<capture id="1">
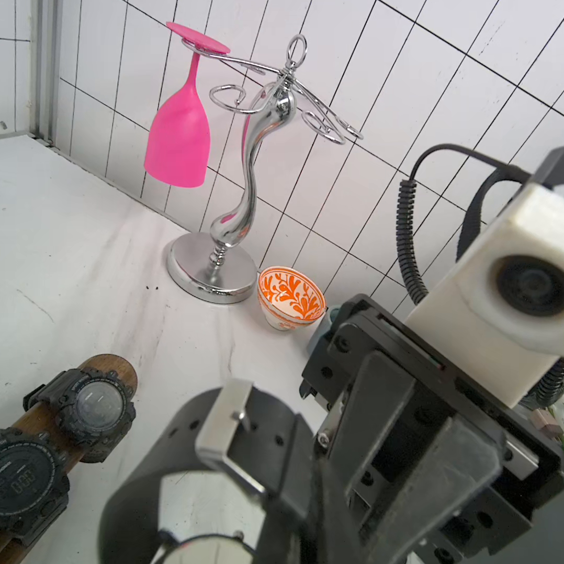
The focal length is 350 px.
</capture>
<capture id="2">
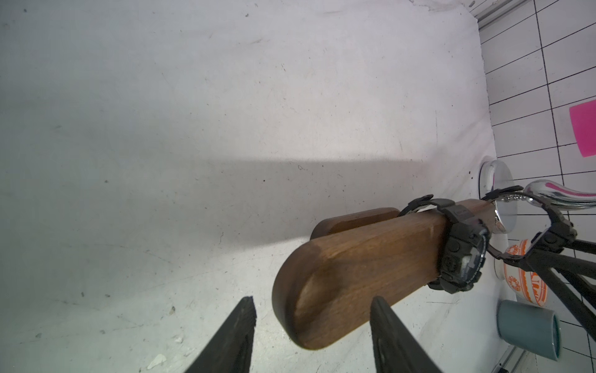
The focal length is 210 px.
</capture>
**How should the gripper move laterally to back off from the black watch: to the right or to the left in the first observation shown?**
right

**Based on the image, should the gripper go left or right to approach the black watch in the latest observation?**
right

